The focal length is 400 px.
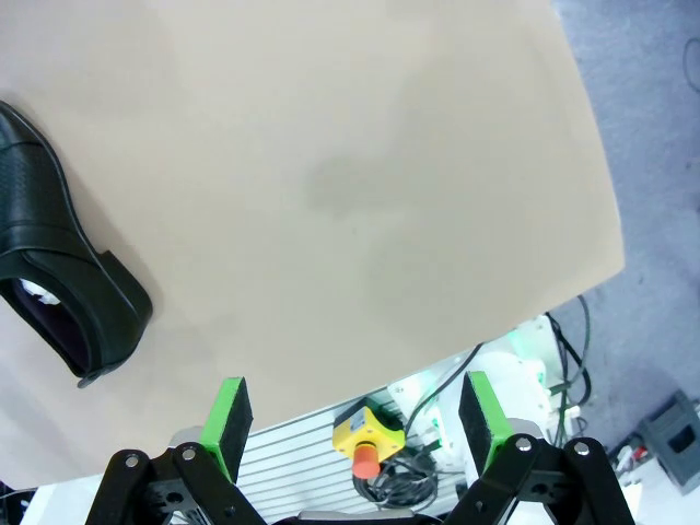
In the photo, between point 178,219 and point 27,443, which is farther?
point 27,443

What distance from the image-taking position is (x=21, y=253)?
21.2 cm

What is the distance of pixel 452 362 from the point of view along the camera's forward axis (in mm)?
503

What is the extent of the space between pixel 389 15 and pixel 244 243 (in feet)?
0.658

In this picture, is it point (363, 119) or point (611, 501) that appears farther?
point (363, 119)

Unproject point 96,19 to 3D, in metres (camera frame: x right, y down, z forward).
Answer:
(-0.195, -0.193, 0.217)

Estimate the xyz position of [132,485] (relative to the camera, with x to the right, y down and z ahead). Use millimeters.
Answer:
(-52, 51, 75)

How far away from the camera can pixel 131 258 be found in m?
0.310

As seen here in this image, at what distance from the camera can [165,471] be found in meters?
0.086

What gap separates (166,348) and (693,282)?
6.518 feet

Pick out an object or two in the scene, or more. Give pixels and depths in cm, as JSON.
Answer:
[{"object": "red button", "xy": [365, 465], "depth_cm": 49.0}]

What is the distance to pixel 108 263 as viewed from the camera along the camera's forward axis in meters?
0.293

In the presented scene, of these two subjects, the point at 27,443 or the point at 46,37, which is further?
the point at 27,443

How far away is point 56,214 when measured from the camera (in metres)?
0.249

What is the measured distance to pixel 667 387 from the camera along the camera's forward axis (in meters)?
1.602

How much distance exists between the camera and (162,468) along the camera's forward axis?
8.7 cm

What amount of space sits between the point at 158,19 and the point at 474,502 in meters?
0.322

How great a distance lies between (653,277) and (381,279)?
1.569m
